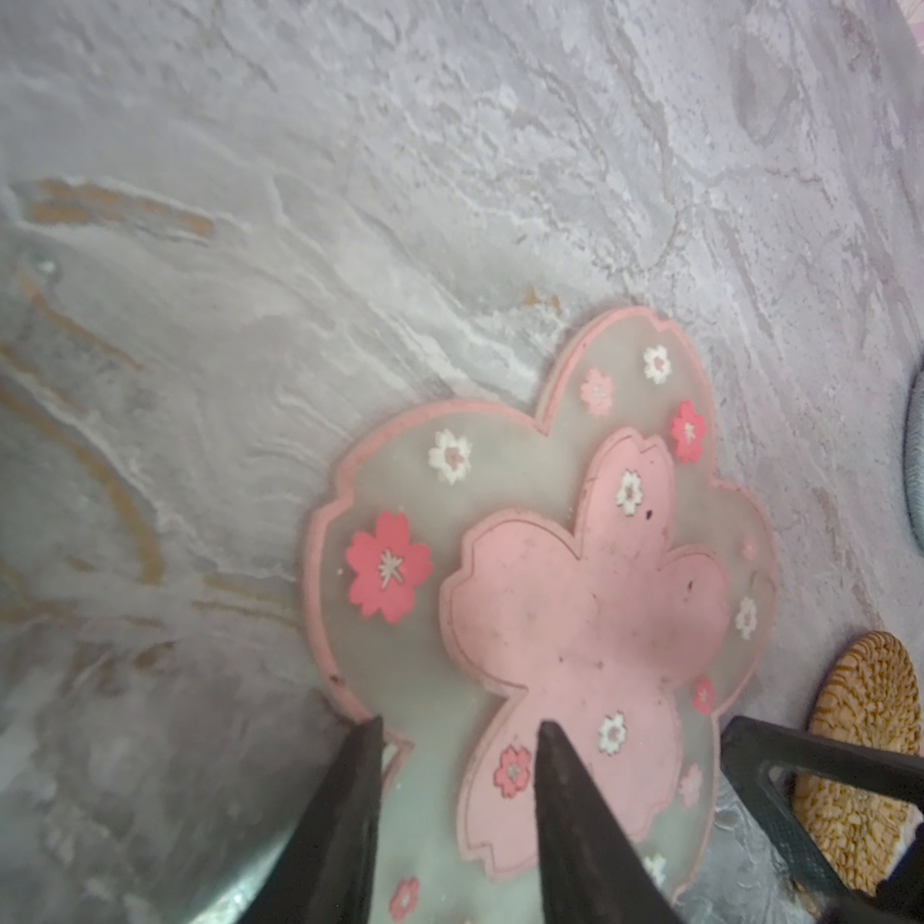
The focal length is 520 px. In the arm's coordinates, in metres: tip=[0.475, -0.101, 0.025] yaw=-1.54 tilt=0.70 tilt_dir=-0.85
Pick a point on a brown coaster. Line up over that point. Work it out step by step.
Brown coaster: pixel (868, 710)
Going straight down, the gripper lands at: (428, 726)
Gap right in the image ≈ 0.200 m
Gap up in the image ≈ -0.051 m, after correcting for the viewing angle (in raw pixels, the point is above the landing spot)
Image right, in the arm's axes = (cos(yaw), sin(yaw)) = (cos(-1.54), sin(-1.54)) = (0.031, -1.000)
Image up, in the arm's axes = (-sin(yaw), cos(yaw)) = (1.000, 0.031)
Move = gap right × image right + gap up × image up = 0.200 × (0.031, -1.000) + (-0.051) × (1.000, 0.031) = (-0.045, -0.202) m
New position = tip + move = (0.475, -0.101) + (-0.045, -0.202) = (0.430, -0.303) m
Length of the move = √((-0.045)² + (-0.202)²) = 0.207 m
Lined up before the move (within 0.02 m)? 0.207 ≥ 0.02, so no
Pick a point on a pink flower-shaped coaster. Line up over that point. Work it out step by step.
Pink flower-shaped coaster: pixel (540, 563)
Going straight down, the gripper lands at: (428, 726)
Gap right in the image ≈ 0.028 m
Gap up in the image ≈ 0.027 m
Image right, in the arm's axes = (cos(yaw), sin(yaw)) = (cos(-1.54), sin(-1.54)) = (0.031, -1.000)
Image up, in the arm's axes = (-sin(yaw), cos(yaw)) = (1.000, 0.031)
Move = gap right × image right + gap up × image up = 0.028 × (0.031, -1.000) + 0.027 × (1.000, 0.031) = (0.028, -0.027) m
New position = tip + move = (0.475, -0.101) + (0.028, -0.027) = (0.503, -0.128) m
Length of the move = √(0.028² + (-0.027)²) = 0.039 m
Lined up before the move (within 0.02 m)? 0.039 ≥ 0.02, so no
